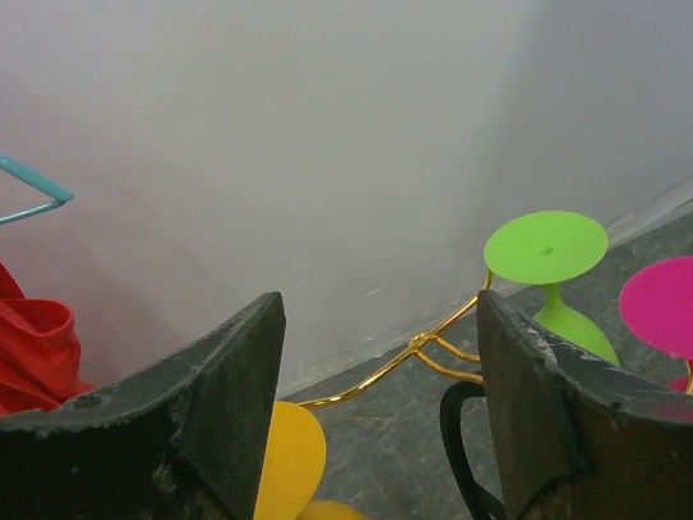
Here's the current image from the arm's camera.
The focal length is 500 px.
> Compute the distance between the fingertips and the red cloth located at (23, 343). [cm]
Approximately 31.5 cm
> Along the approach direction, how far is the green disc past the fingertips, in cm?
Approximately 11.5 cm
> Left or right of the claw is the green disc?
Right
